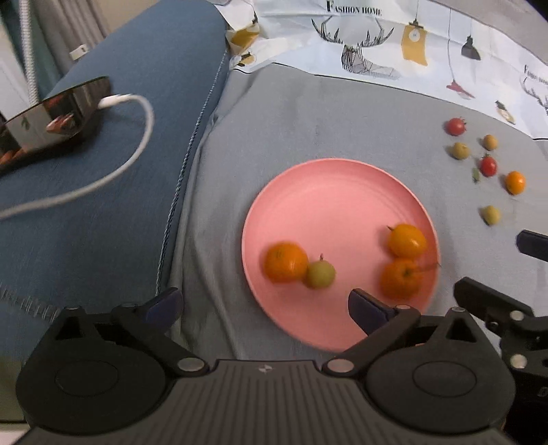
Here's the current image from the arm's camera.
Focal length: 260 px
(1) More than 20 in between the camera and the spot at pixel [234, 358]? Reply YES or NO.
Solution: NO
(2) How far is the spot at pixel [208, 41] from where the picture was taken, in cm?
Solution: 31 cm
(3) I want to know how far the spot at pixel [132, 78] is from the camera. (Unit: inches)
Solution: 7 in
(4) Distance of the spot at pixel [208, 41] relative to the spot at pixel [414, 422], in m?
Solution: 0.45 m
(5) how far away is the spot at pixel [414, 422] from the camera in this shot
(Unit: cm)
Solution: 3 cm
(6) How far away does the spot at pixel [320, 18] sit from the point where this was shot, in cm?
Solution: 41 cm
